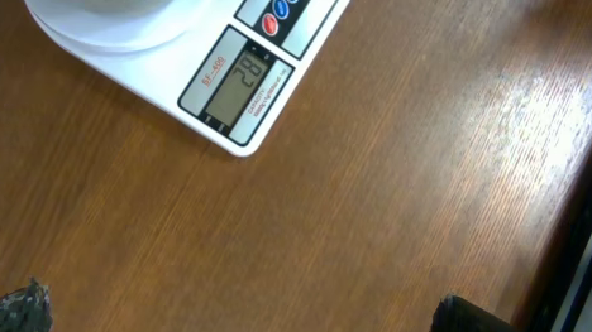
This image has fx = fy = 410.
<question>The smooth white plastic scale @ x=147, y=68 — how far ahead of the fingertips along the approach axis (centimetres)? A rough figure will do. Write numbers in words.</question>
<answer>Twenty-one centimetres.</answer>
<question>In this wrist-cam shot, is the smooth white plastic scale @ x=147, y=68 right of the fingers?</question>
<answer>No.</answer>
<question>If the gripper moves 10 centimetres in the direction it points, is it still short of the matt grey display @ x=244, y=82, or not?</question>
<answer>Yes.</answer>
